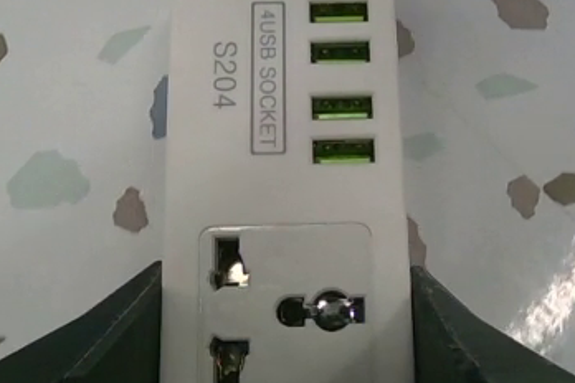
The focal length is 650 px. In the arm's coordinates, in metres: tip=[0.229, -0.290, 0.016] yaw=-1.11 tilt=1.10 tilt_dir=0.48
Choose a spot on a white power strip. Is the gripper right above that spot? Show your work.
White power strip: at (283, 151)
Spot straight below the gripper: (290, 278)
Offset right in the image ≈ -0.001 m
Offset up in the image ≈ 0.024 m
Image right, in the arm's axes = (cos(yaw), sin(yaw)) = (cos(-1.11), sin(-1.11)) = (0.445, -0.896)
Image up, in the arm's axes = (-sin(yaw), cos(yaw)) = (0.896, 0.445)
Move = offset right · image right + offset up · image up = -0.001 · (0.445, -0.896) + 0.024 · (0.896, 0.445) = (0.021, 0.012) m
Target = tip + move = (0.229, -0.290) + (0.021, 0.012) = (0.250, -0.278) m
Length of the move = √(0.021² + 0.012²) = 0.024 m
Lined up (within 0.02 m)? 0.024 ≥ 0.02, so no
